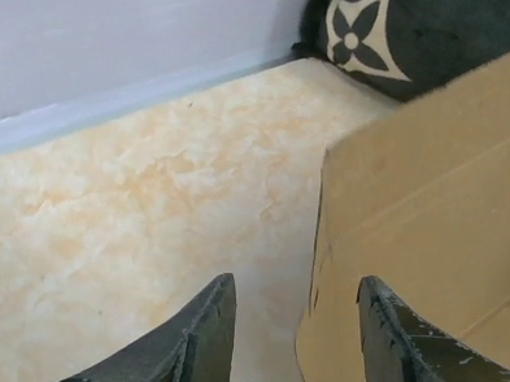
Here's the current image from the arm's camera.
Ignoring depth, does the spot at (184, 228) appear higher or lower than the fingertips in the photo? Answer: higher
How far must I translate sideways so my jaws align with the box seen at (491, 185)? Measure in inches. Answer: right: 4.7
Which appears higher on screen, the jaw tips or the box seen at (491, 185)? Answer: the box seen at (491, 185)
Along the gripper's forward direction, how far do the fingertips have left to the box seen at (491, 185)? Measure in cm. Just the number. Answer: 14.5
